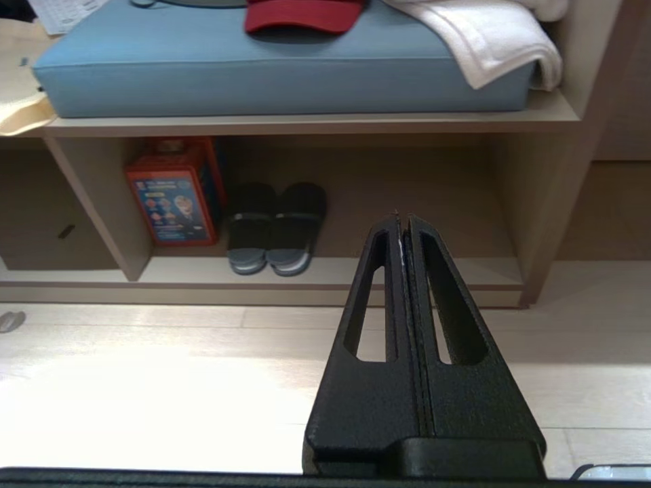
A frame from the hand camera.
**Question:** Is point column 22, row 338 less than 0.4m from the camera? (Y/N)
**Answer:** N

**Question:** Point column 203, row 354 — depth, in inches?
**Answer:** roughly 34.8in

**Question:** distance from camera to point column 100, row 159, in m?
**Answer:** roughly 0.813m

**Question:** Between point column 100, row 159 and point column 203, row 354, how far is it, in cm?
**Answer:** roughly 40.4cm

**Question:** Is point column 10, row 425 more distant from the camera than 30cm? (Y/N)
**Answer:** Y

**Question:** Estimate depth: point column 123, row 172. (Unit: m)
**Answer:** roughly 0.884m

